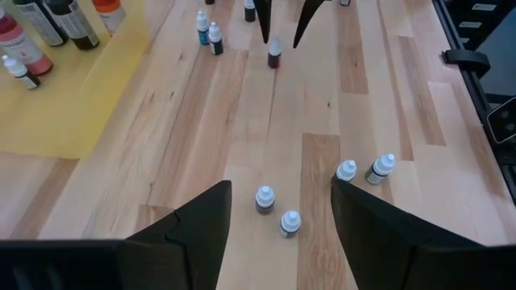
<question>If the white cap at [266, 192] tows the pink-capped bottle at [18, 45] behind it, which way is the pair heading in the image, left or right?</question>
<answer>right</answer>
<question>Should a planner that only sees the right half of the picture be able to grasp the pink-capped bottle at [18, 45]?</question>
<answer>no</answer>
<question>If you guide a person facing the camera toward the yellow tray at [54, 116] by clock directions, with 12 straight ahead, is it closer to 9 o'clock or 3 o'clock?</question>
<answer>3 o'clock</answer>
